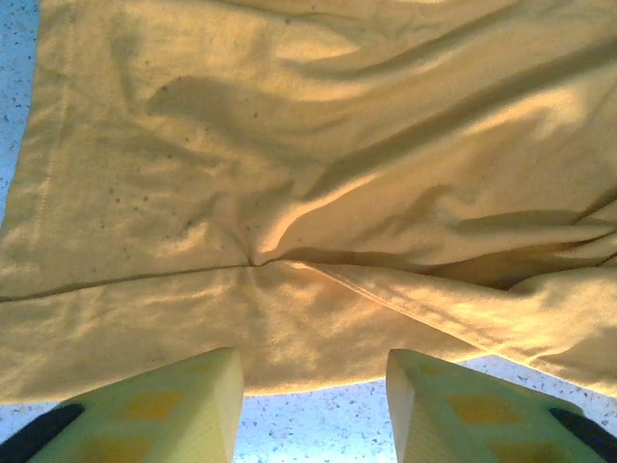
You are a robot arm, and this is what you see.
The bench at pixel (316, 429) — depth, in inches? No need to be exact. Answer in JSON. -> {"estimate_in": 9}
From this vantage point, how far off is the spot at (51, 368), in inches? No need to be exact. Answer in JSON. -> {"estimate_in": 8}
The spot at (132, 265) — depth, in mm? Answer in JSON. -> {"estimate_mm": 220}
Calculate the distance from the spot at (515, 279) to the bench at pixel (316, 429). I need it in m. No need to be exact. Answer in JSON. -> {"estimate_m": 0.15}
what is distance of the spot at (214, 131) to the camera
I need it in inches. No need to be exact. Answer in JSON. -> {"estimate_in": 9}
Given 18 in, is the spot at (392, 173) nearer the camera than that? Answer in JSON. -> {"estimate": true}
